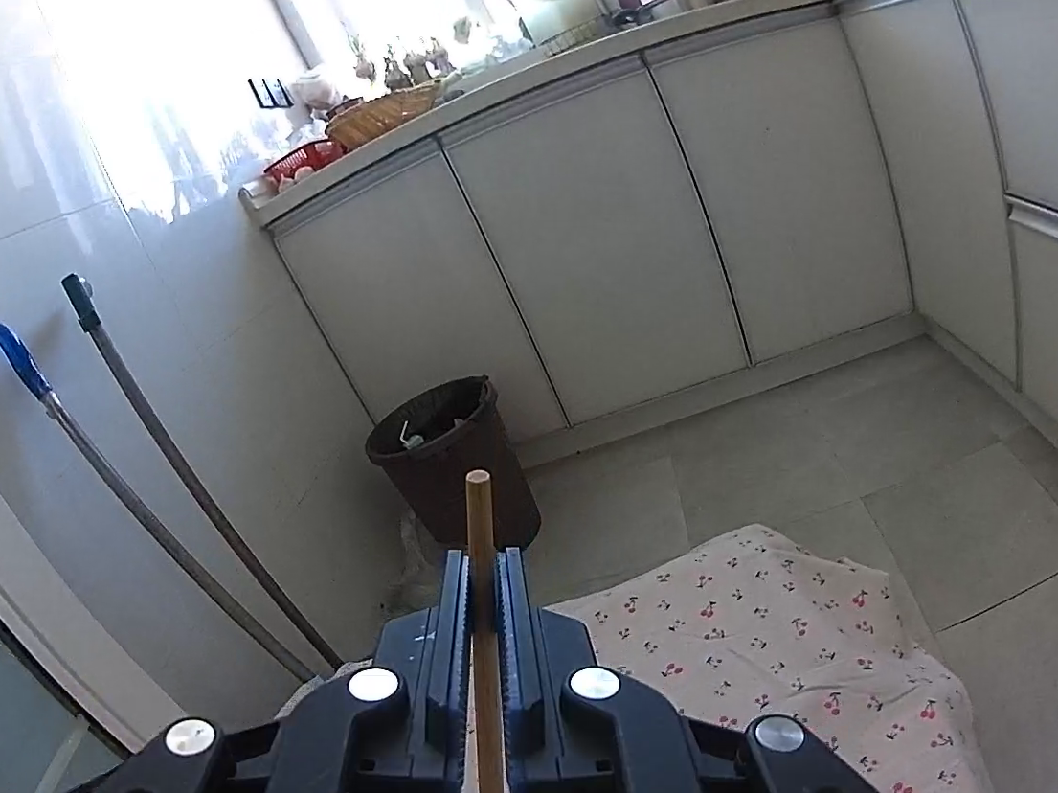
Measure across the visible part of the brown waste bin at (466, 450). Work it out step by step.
Real span ≈ 22.1 cm
Opposite edges: (401, 494), (516, 454)
Span in the image = √((516 - 401)² + (494 - 454)²) = 122 px
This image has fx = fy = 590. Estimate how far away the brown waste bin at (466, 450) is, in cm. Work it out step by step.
Distance from the camera = focal length · real span / span in the image = 590 · 22.1 / 122 = 106.9 cm
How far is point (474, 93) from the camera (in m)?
0.934
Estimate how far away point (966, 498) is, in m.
0.679
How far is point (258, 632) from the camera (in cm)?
63.5
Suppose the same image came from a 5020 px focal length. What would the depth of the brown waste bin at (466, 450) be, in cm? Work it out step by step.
Distance from the camera = focal length · real span / span in the image = 5020 · 22.1 / 122 = 909.4 cm
